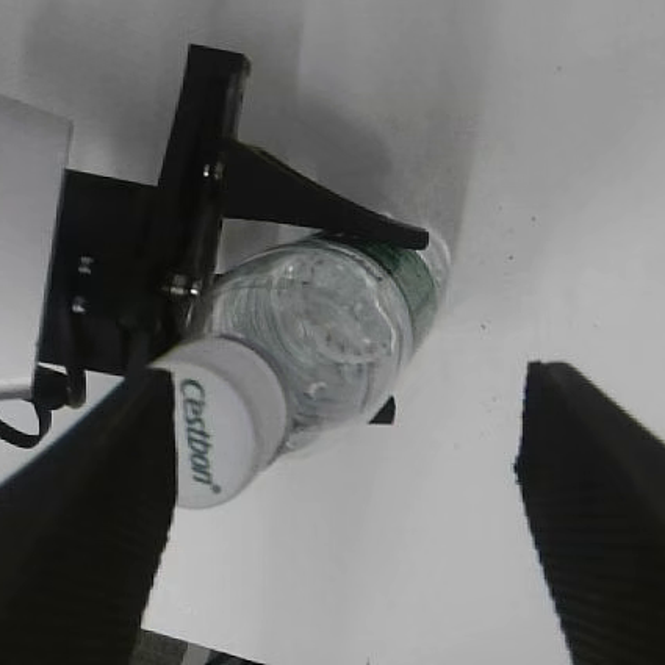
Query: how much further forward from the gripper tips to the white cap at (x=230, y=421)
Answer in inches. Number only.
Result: 0.8
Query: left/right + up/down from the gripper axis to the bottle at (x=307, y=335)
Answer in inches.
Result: 0.4 to the left and 1.1 down
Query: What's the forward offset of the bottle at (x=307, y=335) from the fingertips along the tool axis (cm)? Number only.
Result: 7.5
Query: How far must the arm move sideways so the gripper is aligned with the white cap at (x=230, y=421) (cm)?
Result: 2.2 to the left
